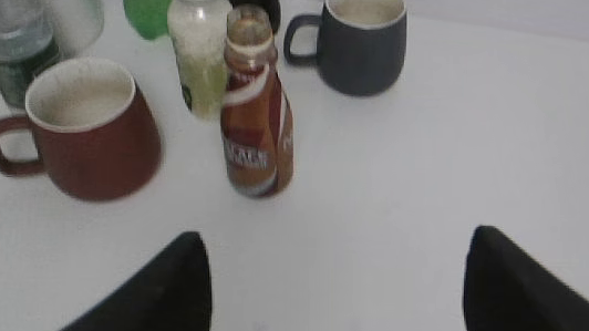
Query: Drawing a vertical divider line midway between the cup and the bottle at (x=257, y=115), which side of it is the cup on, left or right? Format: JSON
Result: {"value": "left"}
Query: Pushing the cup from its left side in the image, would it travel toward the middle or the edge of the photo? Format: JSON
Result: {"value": "the middle"}
